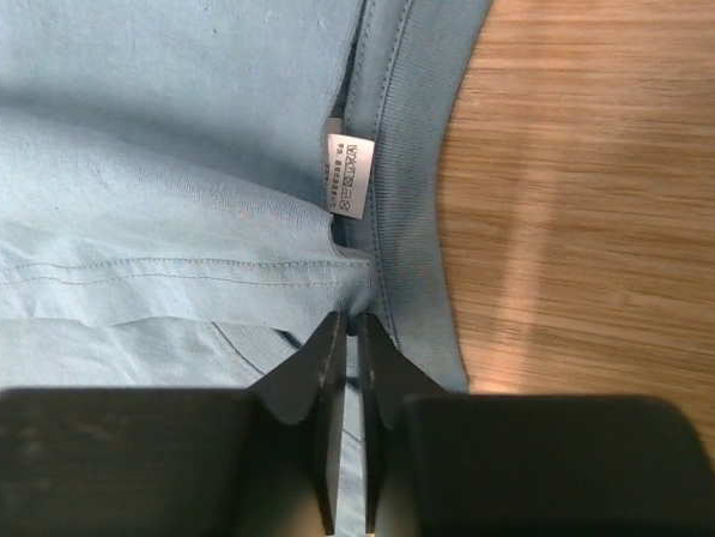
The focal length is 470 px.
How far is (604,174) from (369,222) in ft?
0.21

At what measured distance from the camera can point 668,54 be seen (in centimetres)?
10.6

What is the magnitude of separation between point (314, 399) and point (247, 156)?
0.285ft

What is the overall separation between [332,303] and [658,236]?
3.63 inches

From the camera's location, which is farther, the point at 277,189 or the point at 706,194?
the point at 277,189

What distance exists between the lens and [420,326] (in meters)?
0.15

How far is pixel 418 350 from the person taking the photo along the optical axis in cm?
15.2

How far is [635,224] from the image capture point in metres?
0.12

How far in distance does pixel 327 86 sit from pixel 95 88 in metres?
0.08

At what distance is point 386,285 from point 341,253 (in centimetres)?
1.9

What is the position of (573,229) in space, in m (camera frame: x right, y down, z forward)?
(0.058, -0.011, 0.126)

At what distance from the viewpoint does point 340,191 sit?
136 mm

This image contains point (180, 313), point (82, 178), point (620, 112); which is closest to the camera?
point (620, 112)

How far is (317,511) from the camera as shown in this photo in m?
0.08

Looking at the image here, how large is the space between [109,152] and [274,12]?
2.38 inches

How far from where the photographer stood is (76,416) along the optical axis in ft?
0.11

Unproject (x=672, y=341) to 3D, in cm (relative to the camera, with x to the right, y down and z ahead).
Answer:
(8.7, 2.0, 12.8)

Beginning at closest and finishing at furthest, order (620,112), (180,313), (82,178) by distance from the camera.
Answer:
(620,112) → (82,178) → (180,313)

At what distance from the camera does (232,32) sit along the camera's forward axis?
0.13 metres

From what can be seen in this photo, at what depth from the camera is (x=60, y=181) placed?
136 millimetres

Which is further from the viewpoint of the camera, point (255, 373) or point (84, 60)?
point (255, 373)

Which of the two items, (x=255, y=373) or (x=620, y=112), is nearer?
(x=620, y=112)

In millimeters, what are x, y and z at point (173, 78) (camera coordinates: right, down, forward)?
(-55, -57, 139)
